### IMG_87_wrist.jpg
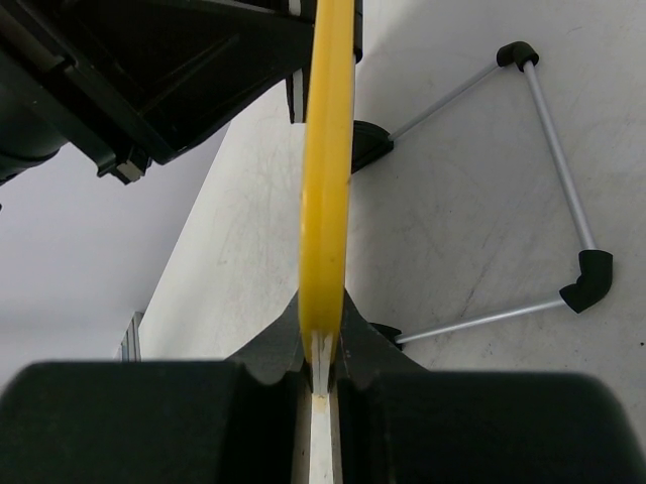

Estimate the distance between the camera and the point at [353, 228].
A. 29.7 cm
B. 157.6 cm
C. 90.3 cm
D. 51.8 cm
A.
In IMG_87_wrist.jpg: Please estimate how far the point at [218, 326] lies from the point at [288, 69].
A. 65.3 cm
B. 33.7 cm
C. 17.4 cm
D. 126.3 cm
B.
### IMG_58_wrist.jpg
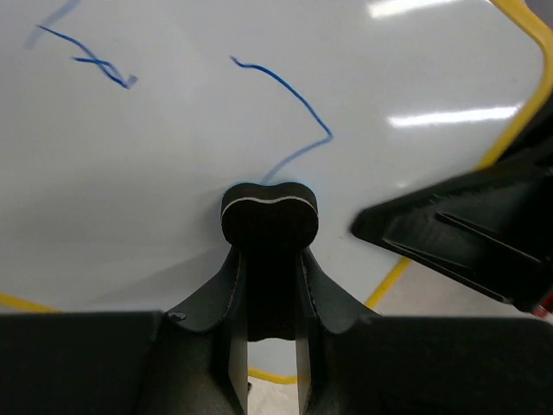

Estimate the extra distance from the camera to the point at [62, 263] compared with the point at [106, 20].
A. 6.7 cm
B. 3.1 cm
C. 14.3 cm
B.
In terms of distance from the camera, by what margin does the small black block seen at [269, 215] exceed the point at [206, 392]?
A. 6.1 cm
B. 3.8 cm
A.
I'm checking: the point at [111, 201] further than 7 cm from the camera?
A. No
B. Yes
B.
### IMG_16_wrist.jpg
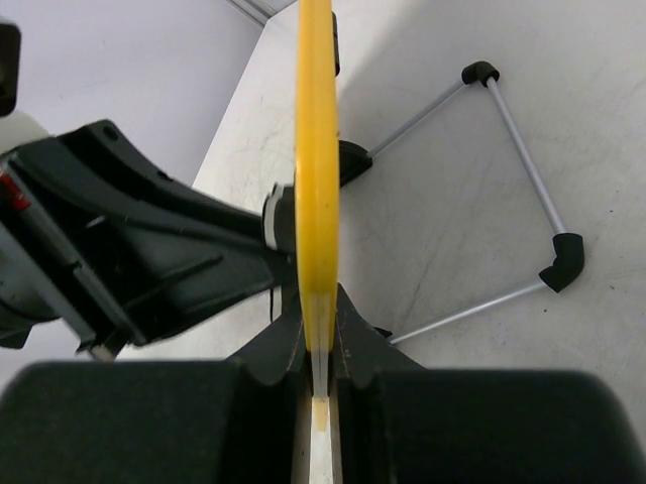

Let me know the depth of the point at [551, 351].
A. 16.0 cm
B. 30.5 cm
A.
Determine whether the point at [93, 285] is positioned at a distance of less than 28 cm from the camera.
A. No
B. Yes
B.
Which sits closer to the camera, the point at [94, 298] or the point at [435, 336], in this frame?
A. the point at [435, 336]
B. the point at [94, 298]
B.
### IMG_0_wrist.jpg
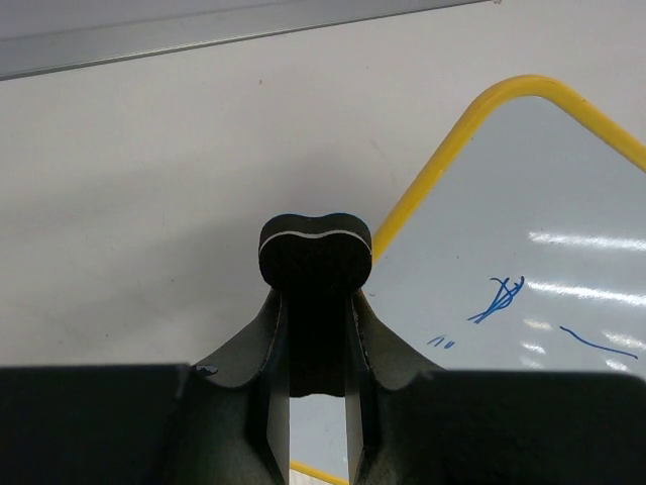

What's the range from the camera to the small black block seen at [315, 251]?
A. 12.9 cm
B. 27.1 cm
A.
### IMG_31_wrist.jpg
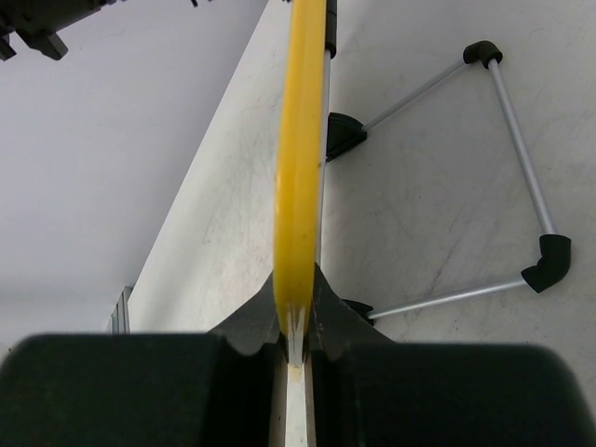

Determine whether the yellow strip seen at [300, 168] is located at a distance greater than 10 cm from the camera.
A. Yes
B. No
B.
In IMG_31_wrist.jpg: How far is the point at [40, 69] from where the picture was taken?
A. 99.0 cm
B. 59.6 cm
B.
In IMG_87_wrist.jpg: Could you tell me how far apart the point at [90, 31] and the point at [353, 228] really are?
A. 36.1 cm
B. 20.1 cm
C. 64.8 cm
B.
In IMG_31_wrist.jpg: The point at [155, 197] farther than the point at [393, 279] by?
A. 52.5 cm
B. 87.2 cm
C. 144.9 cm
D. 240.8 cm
A.
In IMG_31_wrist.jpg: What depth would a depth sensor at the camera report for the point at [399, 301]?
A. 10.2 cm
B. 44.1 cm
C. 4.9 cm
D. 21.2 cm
D.
